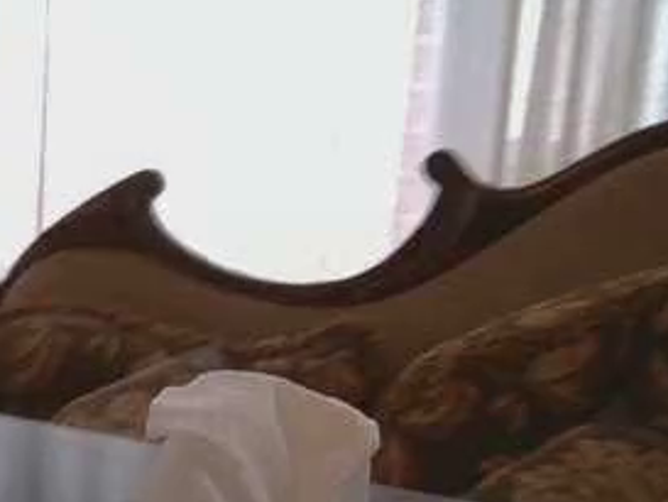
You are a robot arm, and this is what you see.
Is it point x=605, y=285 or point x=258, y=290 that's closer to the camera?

point x=605, y=285

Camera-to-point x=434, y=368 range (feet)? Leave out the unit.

4.8

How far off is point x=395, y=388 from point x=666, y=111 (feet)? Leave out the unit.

3.5

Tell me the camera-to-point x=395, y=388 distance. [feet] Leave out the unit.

4.8

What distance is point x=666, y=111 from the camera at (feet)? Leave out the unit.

7.1

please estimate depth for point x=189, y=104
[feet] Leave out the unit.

7.8

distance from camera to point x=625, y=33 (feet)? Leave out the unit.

7.2

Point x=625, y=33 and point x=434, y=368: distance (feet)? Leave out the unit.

3.5

